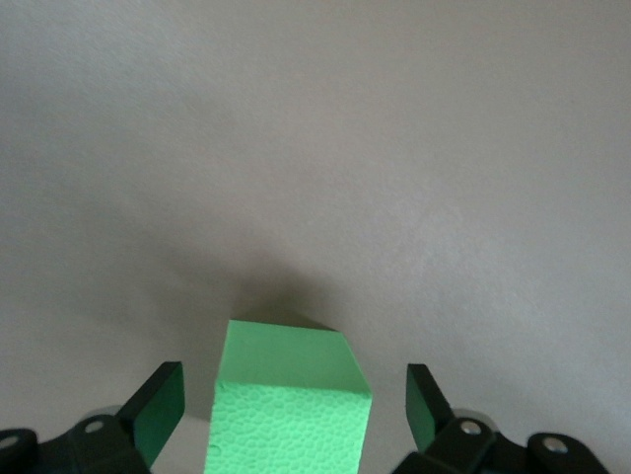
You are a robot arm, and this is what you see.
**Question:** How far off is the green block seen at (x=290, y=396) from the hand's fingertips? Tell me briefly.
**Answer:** The separation between the fingertips and the green block seen at (x=290, y=396) measures 2.7 centimetres.

